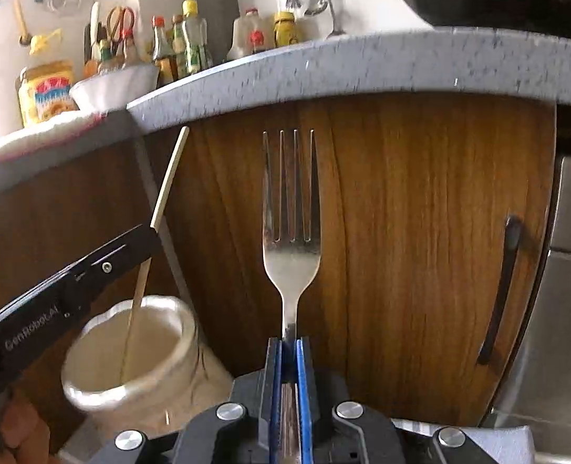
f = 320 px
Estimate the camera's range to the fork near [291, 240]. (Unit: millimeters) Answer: Around 140 mm.
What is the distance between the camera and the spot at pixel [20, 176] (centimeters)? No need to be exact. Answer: I'd say 26 cm.
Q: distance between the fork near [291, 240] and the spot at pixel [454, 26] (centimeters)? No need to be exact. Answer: 45 cm or so.
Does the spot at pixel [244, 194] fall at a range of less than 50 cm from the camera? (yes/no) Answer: yes
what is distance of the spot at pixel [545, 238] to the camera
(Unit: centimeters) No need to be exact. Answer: I'd say 20 cm.
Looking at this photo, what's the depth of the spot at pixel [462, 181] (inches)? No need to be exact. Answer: It's 9 in away.
